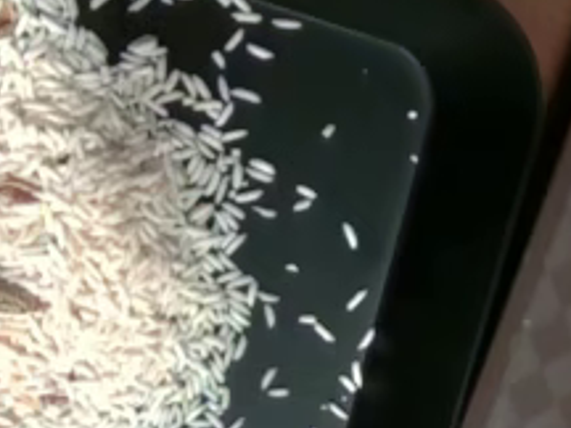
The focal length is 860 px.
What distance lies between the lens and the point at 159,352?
0.700 ft

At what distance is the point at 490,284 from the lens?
0.191 metres

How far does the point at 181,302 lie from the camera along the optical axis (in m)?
0.213

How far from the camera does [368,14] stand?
0.208m

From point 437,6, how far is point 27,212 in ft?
0.336

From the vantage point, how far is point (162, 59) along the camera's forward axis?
20.7 centimetres

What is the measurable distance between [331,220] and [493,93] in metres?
0.052

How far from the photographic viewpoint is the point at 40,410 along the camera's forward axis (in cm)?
20.9

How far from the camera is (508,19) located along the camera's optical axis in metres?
0.180

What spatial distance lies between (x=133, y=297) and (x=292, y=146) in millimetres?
53

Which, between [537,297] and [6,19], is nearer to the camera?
[6,19]

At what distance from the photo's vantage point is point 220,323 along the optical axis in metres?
0.217

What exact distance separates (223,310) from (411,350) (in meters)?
0.049

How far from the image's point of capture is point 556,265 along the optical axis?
0.770 feet

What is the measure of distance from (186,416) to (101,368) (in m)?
0.025

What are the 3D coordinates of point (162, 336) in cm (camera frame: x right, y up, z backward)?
(-2.9, -3.0, -21.3)

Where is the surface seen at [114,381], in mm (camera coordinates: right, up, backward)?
(-41, -41, -212)

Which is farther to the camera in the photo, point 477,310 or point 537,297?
point 537,297

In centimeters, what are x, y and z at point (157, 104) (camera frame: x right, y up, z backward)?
(-2.9, 2.5, -20.7)

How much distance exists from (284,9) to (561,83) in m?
0.079
